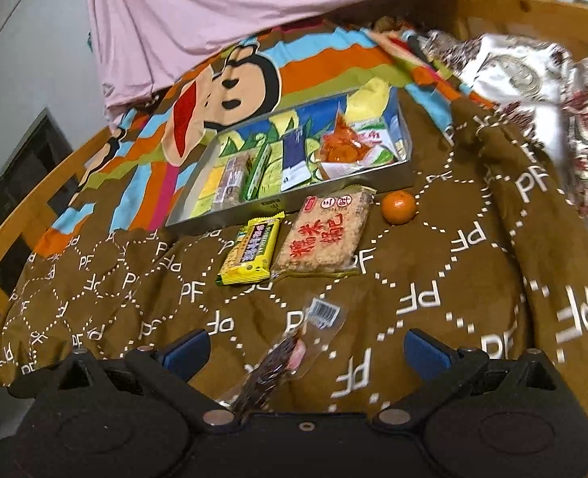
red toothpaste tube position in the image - No red toothpaste tube in this image.
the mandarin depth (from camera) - 26.3 centimeters.
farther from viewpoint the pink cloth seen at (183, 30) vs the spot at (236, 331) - The pink cloth seen at (183, 30).
